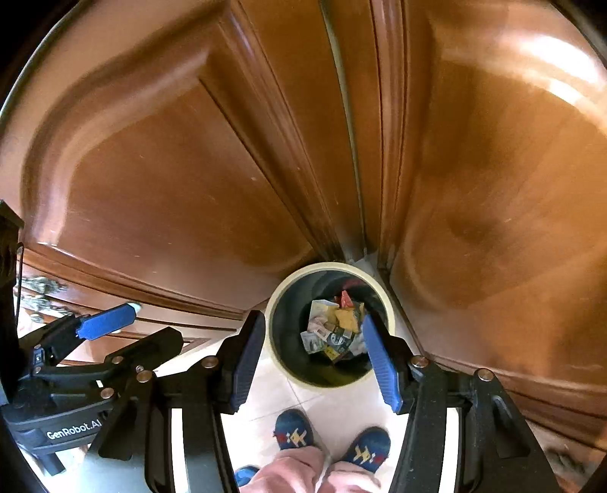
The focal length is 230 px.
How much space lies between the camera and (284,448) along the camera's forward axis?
479mm

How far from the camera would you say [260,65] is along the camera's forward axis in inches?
5.15

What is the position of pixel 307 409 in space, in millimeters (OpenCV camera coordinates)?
(-9, 421, 567)

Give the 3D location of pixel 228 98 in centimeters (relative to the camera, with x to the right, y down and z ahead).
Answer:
(-6.7, -13.4, 14.6)

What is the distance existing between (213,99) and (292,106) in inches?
2.93

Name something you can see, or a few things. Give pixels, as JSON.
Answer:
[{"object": "round bin", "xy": [279, 303]}]

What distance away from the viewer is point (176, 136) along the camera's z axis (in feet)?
0.496

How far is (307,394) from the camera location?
58.0cm

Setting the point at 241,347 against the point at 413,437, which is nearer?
the point at 413,437

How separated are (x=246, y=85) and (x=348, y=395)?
0.669m

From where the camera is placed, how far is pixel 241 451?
0.573 m

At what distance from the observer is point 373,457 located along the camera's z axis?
417mm

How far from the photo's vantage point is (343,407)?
0.544 metres

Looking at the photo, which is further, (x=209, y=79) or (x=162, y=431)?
(x=209, y=79)

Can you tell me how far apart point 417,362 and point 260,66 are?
0.214 meters

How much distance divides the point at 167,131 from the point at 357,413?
694 millimetres

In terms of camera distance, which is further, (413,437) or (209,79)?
(209,79)

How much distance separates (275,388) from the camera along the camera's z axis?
0.606 metres
